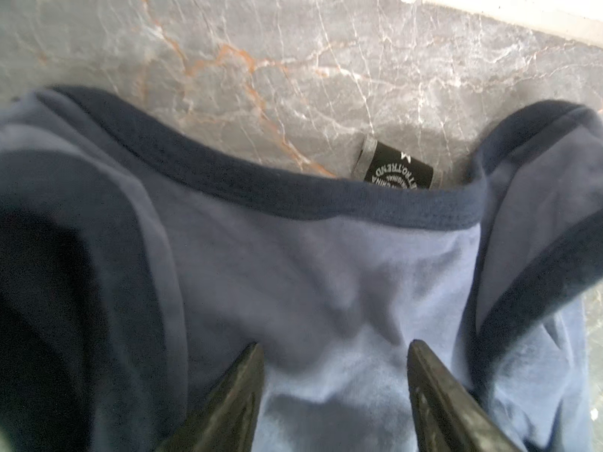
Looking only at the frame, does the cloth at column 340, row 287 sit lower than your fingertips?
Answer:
no
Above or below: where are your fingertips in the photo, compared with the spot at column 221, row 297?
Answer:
below
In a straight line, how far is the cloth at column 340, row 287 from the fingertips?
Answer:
around 1.0 in
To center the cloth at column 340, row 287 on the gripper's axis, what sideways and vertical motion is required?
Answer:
0.1 in right, 0.8 in up
